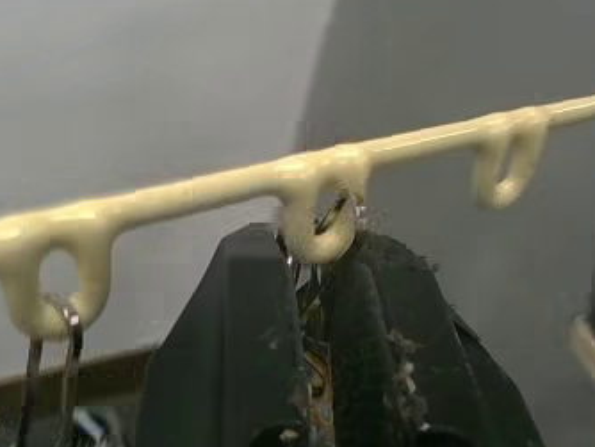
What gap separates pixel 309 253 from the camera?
0.091 m

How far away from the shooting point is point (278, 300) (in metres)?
0.077

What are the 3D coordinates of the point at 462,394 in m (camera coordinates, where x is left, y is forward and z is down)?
(-0.015, 0.067, 0.016)

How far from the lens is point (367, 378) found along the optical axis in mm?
72

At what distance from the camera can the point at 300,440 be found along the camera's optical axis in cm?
6.4

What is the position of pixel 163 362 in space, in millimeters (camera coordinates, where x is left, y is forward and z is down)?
(14, 73, 15)

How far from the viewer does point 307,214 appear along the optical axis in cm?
9.0

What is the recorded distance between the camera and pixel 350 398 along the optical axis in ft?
0.244

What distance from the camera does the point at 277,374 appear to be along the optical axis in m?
0.067

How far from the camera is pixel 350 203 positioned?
92 mm

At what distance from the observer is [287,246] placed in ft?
0.294
